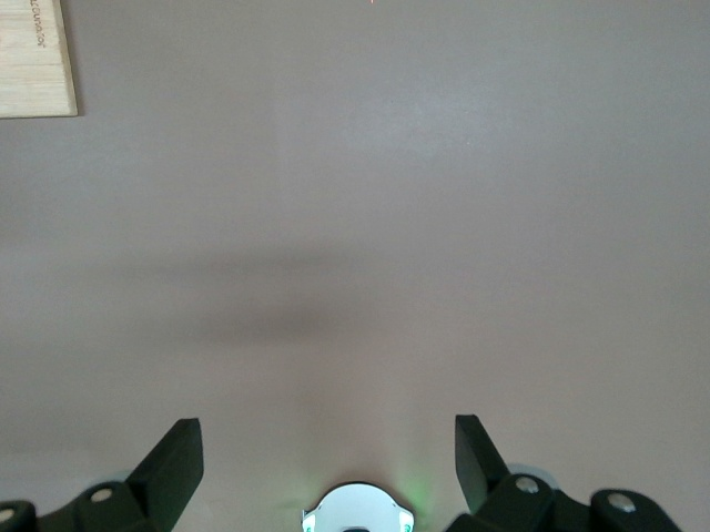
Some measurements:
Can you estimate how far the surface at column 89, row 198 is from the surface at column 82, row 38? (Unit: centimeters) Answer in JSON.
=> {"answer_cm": 21.5}
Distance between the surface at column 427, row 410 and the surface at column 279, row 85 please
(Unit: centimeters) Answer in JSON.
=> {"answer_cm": 53.8}
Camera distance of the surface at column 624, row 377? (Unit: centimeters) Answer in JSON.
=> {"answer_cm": 67.6}
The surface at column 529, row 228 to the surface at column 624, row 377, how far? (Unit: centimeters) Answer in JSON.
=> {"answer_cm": 29.3}
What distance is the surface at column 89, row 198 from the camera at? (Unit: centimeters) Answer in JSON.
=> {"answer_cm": 61.8}
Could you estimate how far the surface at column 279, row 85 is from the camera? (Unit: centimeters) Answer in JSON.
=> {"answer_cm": 58.5}
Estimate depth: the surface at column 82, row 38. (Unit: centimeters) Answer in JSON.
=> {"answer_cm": 57.2}
